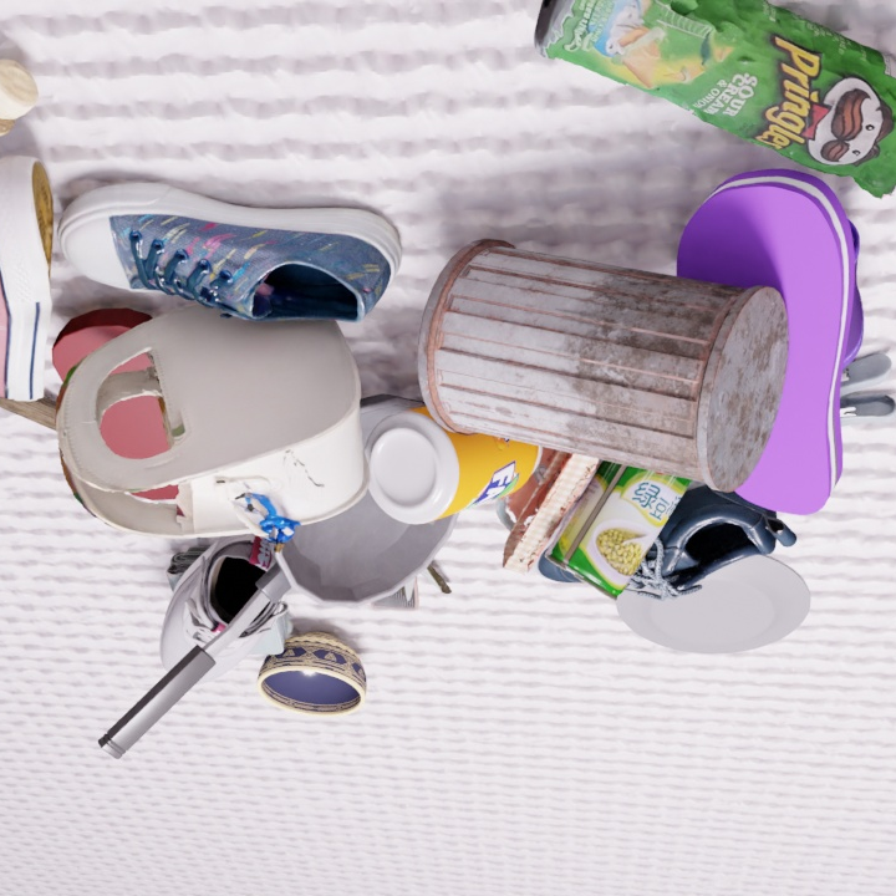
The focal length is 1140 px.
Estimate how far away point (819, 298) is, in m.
0.710
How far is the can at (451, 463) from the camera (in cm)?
83.5
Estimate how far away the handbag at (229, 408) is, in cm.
77.7
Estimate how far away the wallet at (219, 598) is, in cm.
111.9
